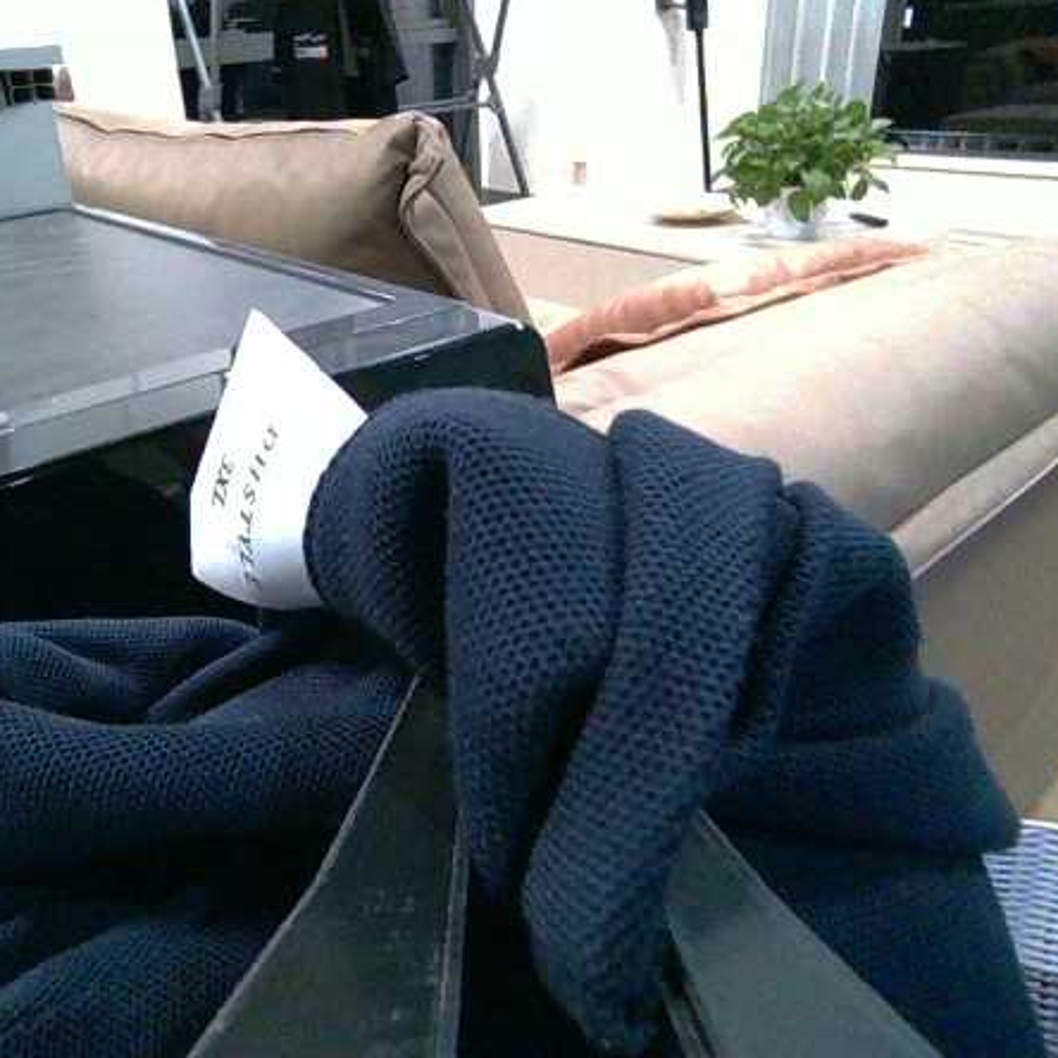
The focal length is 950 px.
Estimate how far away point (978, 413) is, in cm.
67.1
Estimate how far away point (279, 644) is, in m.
0.106
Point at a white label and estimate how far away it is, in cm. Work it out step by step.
Pixel: (282, 425)
Opposite edges: (242, 599), (302, 354)
Apparent size = √((302 - 242)² + (599 - 354)²) = 252 px
Actual size ≈ 3.0 cm
Distance from the camera = focal length · actual size / apparent size = 950 · 3.0 / 252 = 11.3 cm
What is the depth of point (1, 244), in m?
0.599
